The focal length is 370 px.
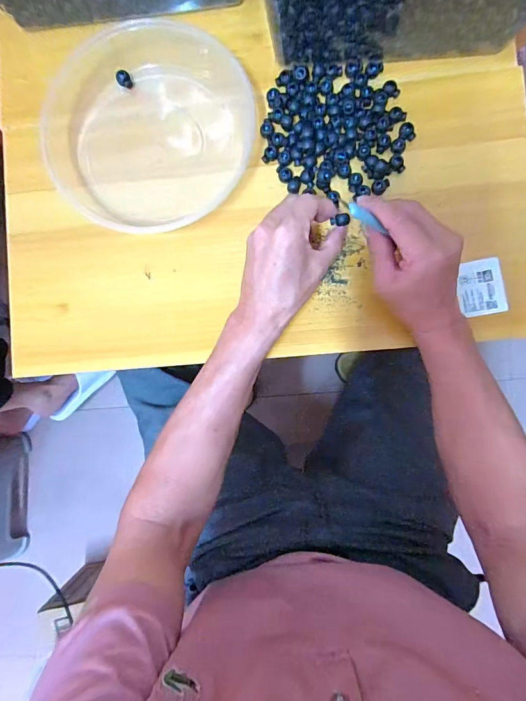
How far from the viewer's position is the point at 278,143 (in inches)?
16.27

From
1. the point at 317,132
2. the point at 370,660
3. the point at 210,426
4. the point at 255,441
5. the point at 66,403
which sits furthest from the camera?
the point at 66,403

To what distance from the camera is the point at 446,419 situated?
1.237ft

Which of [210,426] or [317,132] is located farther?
[317,132]

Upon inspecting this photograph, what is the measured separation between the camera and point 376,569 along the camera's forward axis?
0.38 meters

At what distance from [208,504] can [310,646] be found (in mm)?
140

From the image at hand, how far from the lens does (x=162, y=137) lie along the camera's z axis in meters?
0.44

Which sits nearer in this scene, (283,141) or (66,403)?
(283,141)

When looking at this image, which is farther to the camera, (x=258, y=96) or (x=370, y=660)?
(x=258, y=96)

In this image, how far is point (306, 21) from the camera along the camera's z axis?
0.36m

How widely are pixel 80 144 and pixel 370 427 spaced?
55.6 cm

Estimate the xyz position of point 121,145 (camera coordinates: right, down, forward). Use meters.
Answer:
(-0.168, -0.243, 0.441)

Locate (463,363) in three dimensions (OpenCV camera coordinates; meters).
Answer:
(0.190, 0.012, 0.351)

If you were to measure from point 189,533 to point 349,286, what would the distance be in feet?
0.99

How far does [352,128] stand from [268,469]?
46.8 cm

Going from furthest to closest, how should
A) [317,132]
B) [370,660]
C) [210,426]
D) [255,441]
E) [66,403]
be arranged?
1. [66,403]
2. [255,441]
3. [317,132]
4. [210,426]
5. [370,660]

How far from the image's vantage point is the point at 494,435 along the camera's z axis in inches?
13.61

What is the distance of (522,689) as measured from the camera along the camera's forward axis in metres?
0.23

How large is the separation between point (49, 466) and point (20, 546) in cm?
20.3

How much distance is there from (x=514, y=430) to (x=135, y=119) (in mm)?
529

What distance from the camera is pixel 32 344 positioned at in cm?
42.6

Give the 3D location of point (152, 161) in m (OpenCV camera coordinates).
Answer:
(-0.131, -0.224, 0.441)

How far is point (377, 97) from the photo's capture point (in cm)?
40.8
